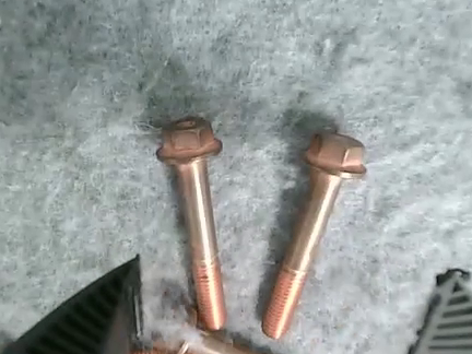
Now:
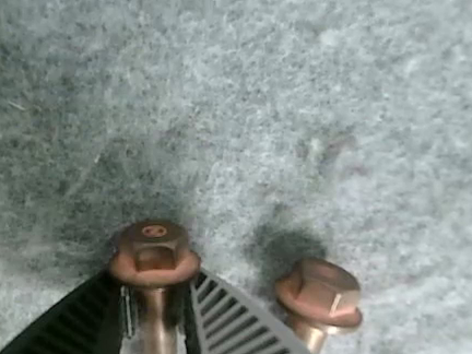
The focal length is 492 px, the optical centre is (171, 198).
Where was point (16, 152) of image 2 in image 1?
[106, 61]
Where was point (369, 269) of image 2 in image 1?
[372, 140]
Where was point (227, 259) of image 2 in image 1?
[264, 137]
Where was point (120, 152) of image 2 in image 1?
[183, 57]
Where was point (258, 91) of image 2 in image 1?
[284, 4]
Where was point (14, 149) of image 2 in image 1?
[104, 58]
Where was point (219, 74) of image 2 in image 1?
out of view
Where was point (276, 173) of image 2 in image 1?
[299, 67]
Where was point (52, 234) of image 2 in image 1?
[133, 123]
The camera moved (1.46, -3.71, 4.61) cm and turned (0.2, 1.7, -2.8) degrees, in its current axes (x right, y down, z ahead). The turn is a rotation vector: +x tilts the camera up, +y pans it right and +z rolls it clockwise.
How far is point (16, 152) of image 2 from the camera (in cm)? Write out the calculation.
In image 1: (106, 61)
Lens distortion: small
Without the rotation = (106, 61) rotated by (-0.2, -1.7, 2.8) degrees = (98, 59)
Parallax in y = 59 - 152 = -93 px
Pixels from centre = 59 - 198 = -139 px
Depth = (focal length * move down - pixels from centre * move ahead) / parallax = (492 * (-3.71) - (-139) * 4.61) / (-93) = (-1825.32 - (-640.79)) / (-93) = -1184.53 / (-93) = 12.7 cm
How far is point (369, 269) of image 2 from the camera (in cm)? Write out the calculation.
In image 1: (372, 140)
Lens distortion: small
Without the rotation = (372, 140) rotated by (-0.2, -1.7, 2.8) degrees = (358, 152)
Parallax in y = 152 - 269 = -117 px
Pixels from centre = 152 - 198 = -46 px
Depth = (focal length * move down - pixels from centre * move ahead) / parallax = (492 * (-3.71) - (-46) * 4.61) / (-117) = (-1825.32 - (-212.06)) / (-117) = -1613.26 / (-117) = 13.8 cm
